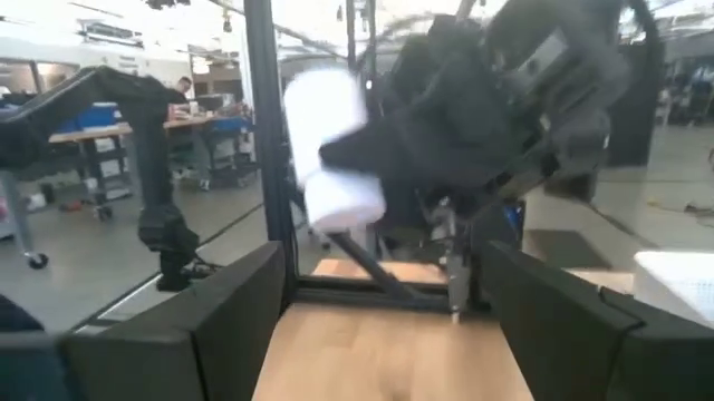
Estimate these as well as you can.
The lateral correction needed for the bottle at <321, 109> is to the left.
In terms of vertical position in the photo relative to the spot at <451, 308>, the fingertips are further up.
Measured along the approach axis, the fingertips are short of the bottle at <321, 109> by 9 centimeters.
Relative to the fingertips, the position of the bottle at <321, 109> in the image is higher.
